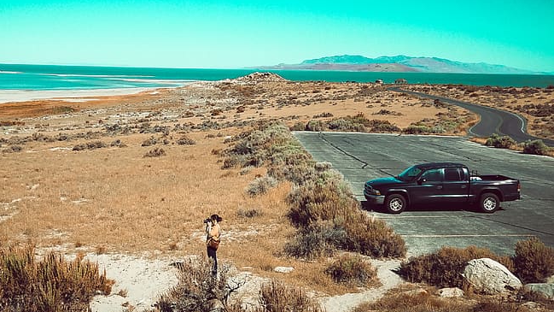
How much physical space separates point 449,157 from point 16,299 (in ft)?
82.1

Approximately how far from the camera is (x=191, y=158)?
1029 inches

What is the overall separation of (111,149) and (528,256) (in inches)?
1123

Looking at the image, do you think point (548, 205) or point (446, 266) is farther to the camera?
point (548, 205)

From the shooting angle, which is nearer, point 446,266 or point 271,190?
point 446,266

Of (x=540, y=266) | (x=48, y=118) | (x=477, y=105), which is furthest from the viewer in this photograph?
(x=477, y=105)

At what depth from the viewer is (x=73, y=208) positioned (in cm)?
1537

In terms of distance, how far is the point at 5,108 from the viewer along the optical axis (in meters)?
61.3

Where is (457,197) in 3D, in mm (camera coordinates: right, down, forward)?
(6468, 1485, 14743)

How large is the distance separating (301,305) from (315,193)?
8.11 m

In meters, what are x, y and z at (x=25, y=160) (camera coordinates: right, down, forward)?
(-17.79, 0.34, 25.19)

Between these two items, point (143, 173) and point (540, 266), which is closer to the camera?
point (540, 266)

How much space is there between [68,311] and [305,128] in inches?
1418

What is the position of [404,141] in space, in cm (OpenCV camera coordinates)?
(1062, -129, 3356)

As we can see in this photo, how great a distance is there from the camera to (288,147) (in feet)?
83.0

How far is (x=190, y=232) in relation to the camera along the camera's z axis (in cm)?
1302

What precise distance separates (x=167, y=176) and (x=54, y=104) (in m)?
61.0

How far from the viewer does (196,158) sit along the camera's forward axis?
1028 inches

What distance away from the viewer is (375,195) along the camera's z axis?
580 inches

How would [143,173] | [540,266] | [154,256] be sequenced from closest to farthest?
[540,266]
[154,256]
[143,173]

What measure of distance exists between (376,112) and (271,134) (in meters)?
28.5

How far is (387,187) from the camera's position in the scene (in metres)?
14.7

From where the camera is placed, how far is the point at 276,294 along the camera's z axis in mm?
6592
